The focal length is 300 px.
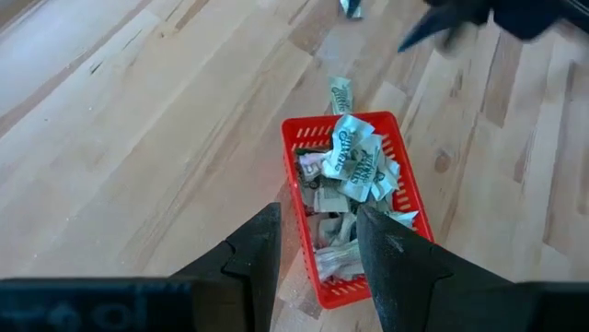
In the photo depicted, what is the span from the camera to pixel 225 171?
0.939 ft

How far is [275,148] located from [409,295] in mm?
249

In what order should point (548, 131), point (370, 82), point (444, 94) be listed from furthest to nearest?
point (548, 131) > point (444, 94) > point (370, 82)

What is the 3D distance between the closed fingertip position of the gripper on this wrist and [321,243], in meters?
0.166

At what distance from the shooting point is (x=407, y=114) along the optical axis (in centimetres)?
36.5

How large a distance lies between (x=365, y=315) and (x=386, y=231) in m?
0.234

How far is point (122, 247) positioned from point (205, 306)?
0.248 metres

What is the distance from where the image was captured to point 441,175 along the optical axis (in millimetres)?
350

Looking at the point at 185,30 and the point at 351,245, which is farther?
the point at 185,30

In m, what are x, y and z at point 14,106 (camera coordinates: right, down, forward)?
(-0.244, -0.054, 0.255)

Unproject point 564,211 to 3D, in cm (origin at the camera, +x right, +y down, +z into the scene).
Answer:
(34.9, 5.5, 38.4)

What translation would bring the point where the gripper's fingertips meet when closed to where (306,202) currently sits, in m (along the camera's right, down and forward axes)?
(-0.001, 0.011, 0.164)

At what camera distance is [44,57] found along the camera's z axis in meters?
0.274

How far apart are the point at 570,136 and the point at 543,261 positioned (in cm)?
20.9

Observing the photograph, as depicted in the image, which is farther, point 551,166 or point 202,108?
point 551,166

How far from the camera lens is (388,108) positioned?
36.1 cm

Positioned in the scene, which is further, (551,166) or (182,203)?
(551,166)

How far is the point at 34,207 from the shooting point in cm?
23.7

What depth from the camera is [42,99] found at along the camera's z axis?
0.263m

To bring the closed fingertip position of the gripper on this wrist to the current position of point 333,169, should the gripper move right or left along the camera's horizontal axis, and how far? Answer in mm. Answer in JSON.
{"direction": "right", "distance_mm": 22}

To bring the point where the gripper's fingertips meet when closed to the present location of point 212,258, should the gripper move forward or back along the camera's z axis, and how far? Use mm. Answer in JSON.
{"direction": "back", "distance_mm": 43}

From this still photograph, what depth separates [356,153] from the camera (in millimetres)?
273

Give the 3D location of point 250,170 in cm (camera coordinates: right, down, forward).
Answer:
(-4.5, 0.1, 29.3)

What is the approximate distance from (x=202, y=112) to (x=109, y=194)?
0.111 meters

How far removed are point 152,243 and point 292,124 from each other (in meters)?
0.156

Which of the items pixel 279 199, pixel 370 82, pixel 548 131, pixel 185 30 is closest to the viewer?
pixel 279 199

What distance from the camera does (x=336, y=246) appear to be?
25.7 centimetres
